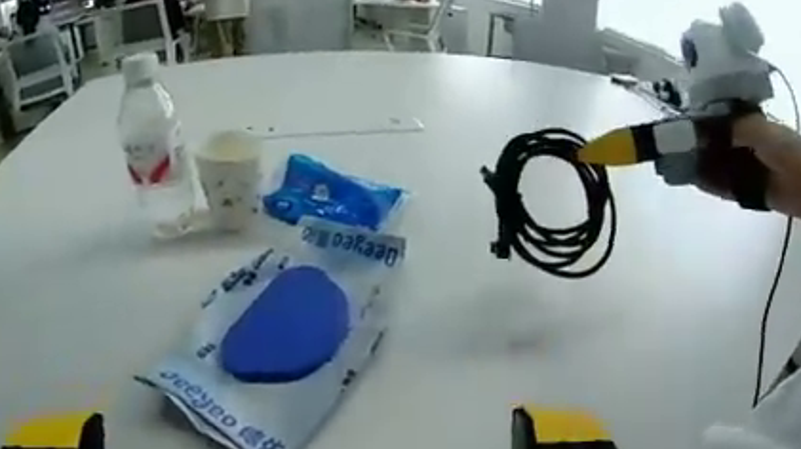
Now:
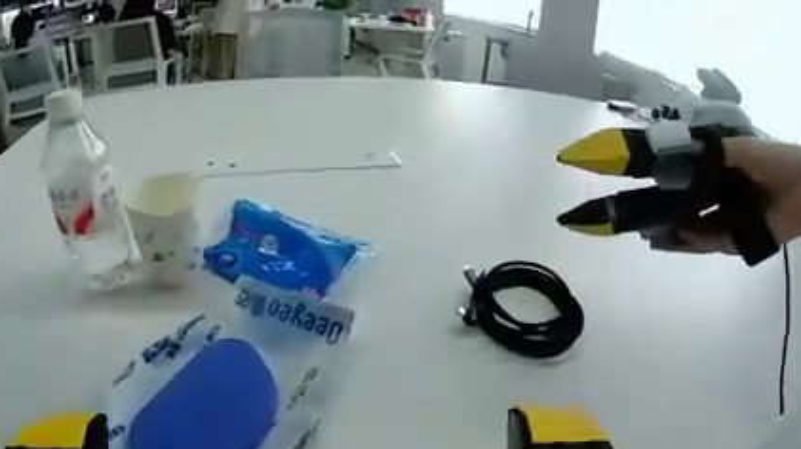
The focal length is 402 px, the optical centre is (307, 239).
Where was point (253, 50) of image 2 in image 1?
[261, 28]
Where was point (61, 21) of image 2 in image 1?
[66, 7]
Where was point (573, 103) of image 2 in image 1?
[577, 76]
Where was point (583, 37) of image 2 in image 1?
[585, 12]
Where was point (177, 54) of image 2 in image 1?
[185, 34]
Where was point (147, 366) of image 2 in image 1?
[227, 293]
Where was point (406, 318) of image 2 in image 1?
[444, 250]
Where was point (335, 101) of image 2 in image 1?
[355, 73]
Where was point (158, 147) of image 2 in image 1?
[195, 116]
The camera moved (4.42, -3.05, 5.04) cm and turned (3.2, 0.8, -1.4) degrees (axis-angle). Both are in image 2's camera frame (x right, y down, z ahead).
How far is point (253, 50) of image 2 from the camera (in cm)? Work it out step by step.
Same point in image 1: (261, 28)
Lens distortion: too large to triangulate
Depth by eye ~ 157.8 cm
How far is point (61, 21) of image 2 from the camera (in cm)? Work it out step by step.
Same point in image 1: (66, 7)
Lens distortion: too large to triangulate
Depth by eye ~ 261.5 cm
